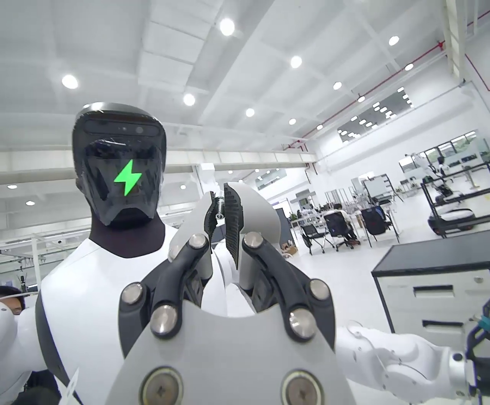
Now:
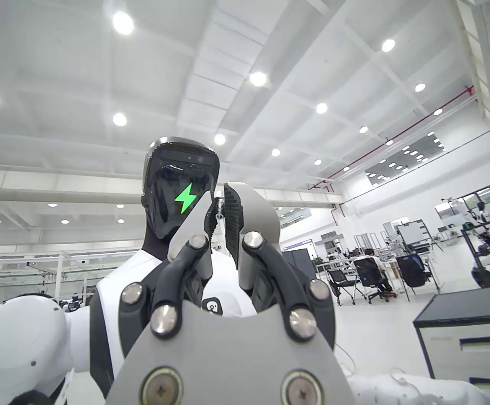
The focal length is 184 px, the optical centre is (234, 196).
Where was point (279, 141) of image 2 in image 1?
[253, 100]
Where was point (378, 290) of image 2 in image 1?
[344, 239]
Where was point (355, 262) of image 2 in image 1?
[325, 216]
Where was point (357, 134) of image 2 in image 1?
[331, 90]
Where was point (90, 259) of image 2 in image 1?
[66, 238]
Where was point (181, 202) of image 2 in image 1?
[123, 183]
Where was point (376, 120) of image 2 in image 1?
[349, 75]
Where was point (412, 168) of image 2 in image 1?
[380, 125]
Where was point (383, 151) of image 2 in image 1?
[354, 108]
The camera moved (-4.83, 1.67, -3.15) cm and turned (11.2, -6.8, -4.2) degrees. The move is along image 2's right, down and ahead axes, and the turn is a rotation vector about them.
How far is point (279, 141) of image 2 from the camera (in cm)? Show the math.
Same point in image 1: (253, 100)
Lens distortion: small
With the camera's turn undone = (253, 100) rotated by (-11.2, 6.8, 4.2) degrees = (279, 143)
Shift in y = 143 − 141 = 2 px, too small to triangulate
Depth by eye ≈ 495.5 cm
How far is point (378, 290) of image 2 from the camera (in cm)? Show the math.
Same point in image 1: (344, 239)
Lens distortion: too large to triangulate
Depth by eye ≈ 290.8 cm
